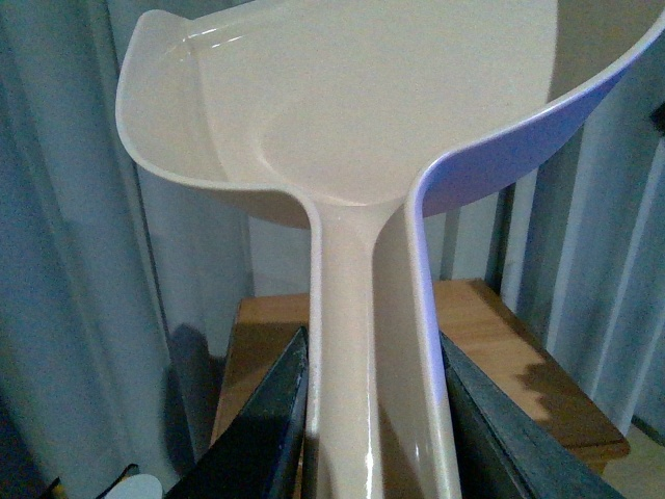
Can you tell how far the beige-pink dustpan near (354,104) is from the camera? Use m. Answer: 0.20m
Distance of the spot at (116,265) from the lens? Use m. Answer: 0.66m
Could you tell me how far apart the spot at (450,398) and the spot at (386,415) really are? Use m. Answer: 0.02m
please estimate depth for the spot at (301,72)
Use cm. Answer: 22cm
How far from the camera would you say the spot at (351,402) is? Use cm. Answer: 9cm
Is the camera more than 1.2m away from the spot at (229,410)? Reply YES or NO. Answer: NO
